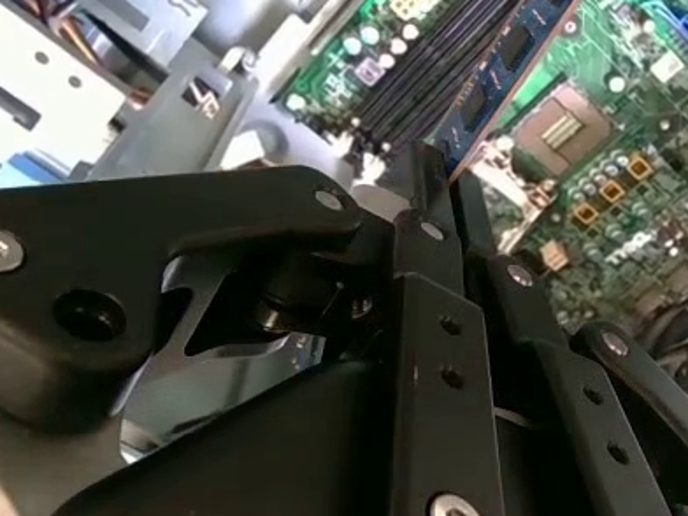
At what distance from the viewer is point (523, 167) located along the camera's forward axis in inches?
14.09

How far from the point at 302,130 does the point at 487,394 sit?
0.298 metres

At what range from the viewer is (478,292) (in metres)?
0.116

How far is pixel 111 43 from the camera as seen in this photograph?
316mm

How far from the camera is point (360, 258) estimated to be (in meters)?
0.110

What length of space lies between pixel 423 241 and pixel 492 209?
0.885 ft

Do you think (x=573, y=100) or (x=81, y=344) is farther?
(x=573, y=100)

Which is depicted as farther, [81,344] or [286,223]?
[286,223]

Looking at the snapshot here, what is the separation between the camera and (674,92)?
331 mm

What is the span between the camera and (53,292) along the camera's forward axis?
0.074 metres

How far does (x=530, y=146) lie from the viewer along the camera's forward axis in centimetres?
35.0

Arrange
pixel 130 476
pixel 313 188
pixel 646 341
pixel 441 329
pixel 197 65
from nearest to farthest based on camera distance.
pixel 130 476, pixel 441 329, pixel 313 188, pixel 197 65, pixel 646 341

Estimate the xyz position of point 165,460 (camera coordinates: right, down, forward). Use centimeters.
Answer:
(-1.7, 1.9, 6.9)

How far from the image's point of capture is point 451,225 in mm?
128

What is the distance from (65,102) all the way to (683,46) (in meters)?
0.276

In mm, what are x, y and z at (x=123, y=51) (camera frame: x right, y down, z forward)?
(-100, -95, 320)

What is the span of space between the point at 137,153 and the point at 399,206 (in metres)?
0.140

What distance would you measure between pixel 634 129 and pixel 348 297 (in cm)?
28.5

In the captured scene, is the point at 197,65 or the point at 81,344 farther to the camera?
the point at 197,65

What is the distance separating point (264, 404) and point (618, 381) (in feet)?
0.186

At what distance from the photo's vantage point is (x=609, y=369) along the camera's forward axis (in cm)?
10.5

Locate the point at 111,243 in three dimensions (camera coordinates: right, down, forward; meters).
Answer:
(-0.027, -0.002, 0.083)

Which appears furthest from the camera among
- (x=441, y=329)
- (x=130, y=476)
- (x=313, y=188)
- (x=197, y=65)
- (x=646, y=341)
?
(x=646, y=341)
